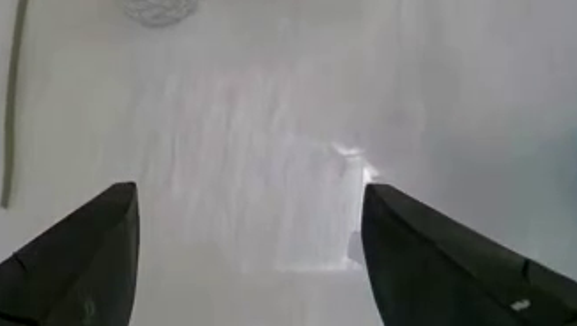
depth of pixel (61, 307) (centimetres)	6.2
proximity winner pixel (540, 7) vs pixel (261, 298)	pixel (261, 298)
camera range to pixel (338, 160) (centimetres)	32.8
farther from lens, pixel (9, 300) or pixel (239, 318)	pixel (239, 318)
camera range to pixel (478, 190) (centimetres)	33.6
est. distance pixel (61, 307) to pixel (9, 300) (centimetres)	0.6
